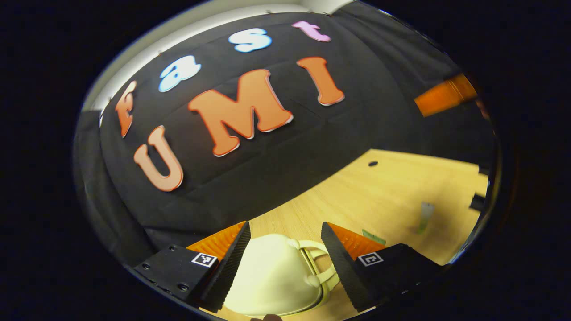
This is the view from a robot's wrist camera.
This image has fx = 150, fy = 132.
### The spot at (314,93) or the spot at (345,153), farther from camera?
The spot at (345,153).

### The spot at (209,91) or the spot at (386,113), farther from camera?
The spot at (386,113).

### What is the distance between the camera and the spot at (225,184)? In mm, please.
594 mm.

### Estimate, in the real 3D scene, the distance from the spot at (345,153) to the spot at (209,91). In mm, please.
703 mm.

